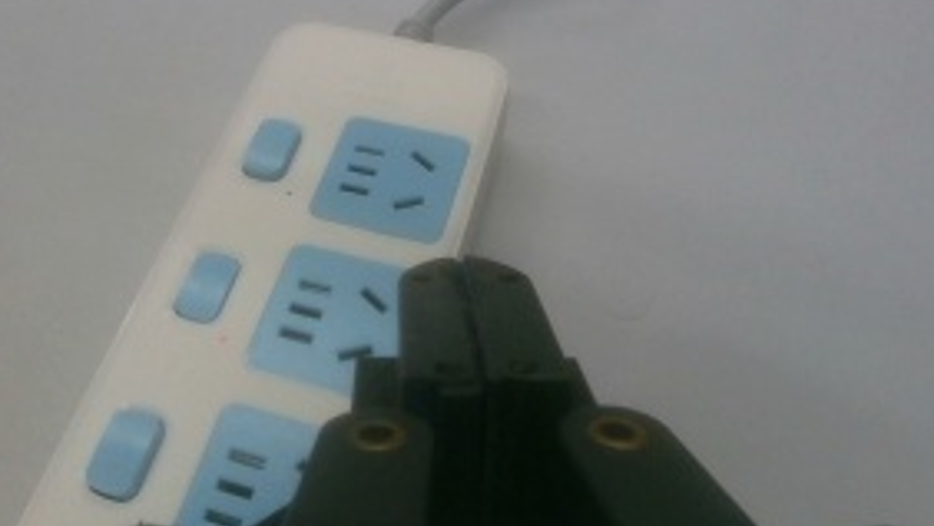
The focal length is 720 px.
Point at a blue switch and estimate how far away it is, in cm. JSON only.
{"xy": [127, 444], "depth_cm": 15.0}
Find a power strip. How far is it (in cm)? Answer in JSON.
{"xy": [332, 200], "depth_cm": 18.1}
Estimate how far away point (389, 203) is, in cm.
18.0
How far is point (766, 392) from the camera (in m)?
0.186
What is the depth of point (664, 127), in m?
0.230
